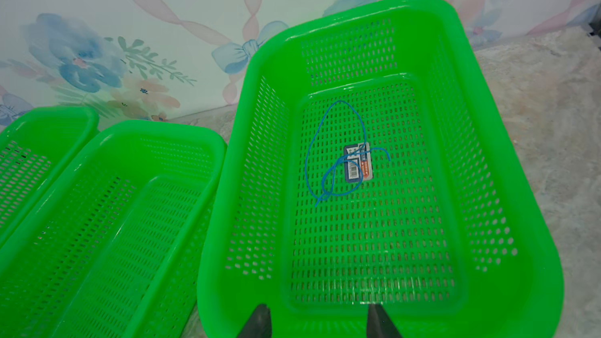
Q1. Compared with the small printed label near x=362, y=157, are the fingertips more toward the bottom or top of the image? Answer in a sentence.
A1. The fingertips are nearer the bottom of the image than the small printed label near x=362, y=157.

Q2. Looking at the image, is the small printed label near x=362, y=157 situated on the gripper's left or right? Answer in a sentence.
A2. Measured against the claw, the small printed label near x=362, y=157 lies right.

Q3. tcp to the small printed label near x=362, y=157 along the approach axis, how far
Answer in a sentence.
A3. The remaining forward travel before the fingers are even with the small printed label near x=362, y=157 is 26.5 cm.

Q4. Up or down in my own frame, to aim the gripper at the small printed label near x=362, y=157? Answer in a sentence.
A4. In the end effector's frame, the vertical direction toward the small printed label near x=362, y=157 is down.

